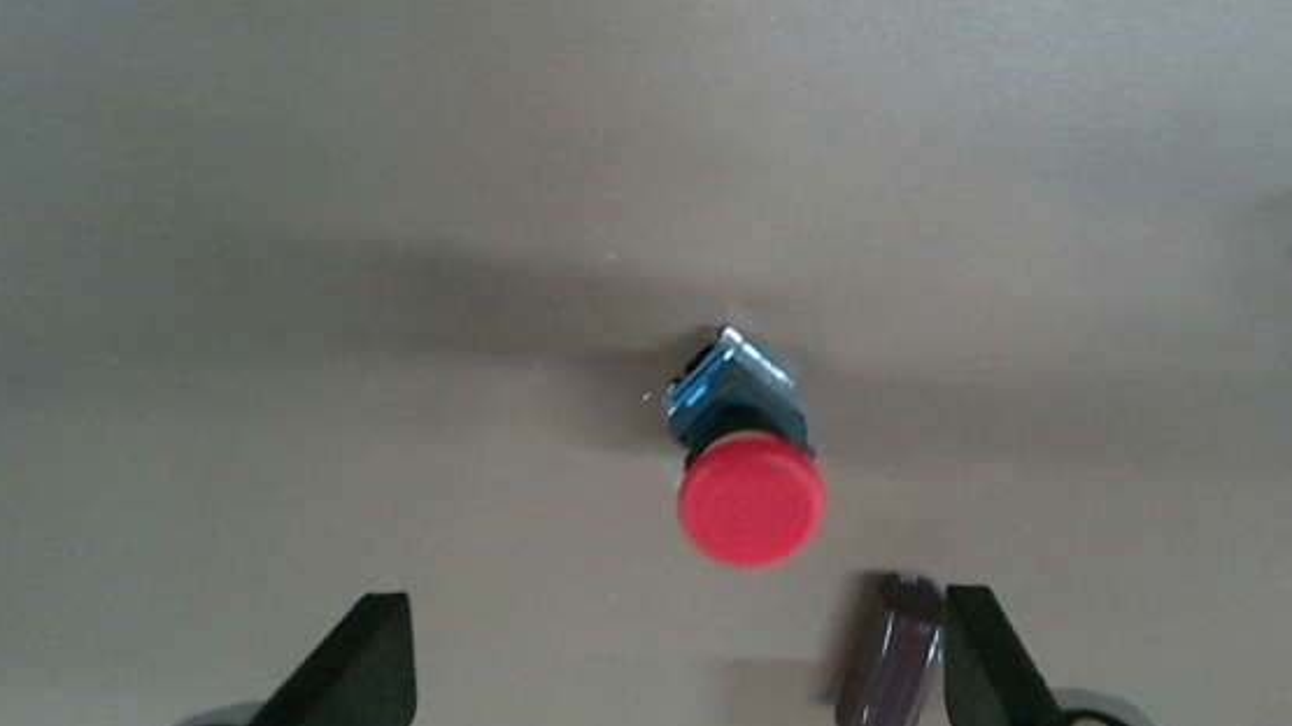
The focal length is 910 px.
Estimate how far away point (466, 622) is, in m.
0.322
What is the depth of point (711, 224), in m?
0.283
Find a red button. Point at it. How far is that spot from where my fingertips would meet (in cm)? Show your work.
Where the fingertips would meet: at (684, 609), depth ≈ 16.4 cm
Red button: at (750, 501), depth ≈ 22.8 cm
Forward = object depth - fingertip depth = 22.8 - 16.4 = 6.4 cm
Right of the fingertips ≈ 1.3 cm
Down from the fingertips ≈ -0.3 cm
Straight-line distance = √(forward² + right² + down²) = √(6.4² + 1.3² + (-0.3)²) = 6.5 cm
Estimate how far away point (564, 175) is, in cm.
27.4
